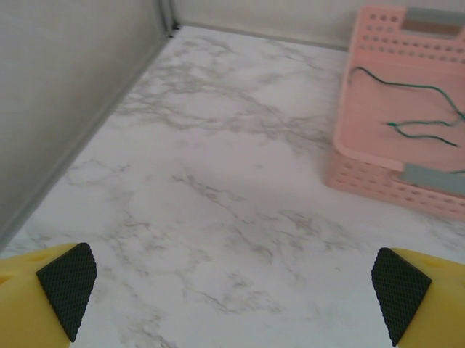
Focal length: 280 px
1. From fingertips to the pink basket at [381, 164], what's the distance? In mm, please. No need to be exact. Don't use digits.
Two hundred seventeen millimetres.
